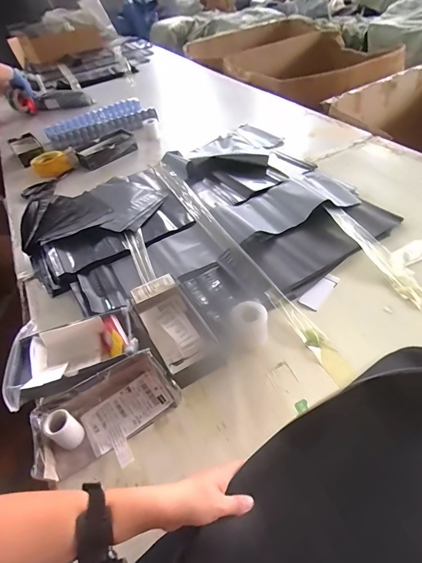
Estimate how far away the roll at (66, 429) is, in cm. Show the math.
Edge pixels: (47, 415), (79, 445)
Physical size ≈ 7.0 cm
Size in the image = √((79 - 47)² + (445 - 415)²) = 44 px
Focal length ≈ 330 px
Distance = focal length × physical size / size in the image = 330 × 7.0 / 44 = 52.5 cm
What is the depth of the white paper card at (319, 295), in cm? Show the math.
Edge pixels: (305, 307), (336, 276)
Physical size ≈ 9.2 cm
Size in the image = √((336 - 305)² + (307 - 276)²) = 44 px
Distance = focal length × physical size / size in the image = 330 × 9.2 / 44 = 69.0 cm
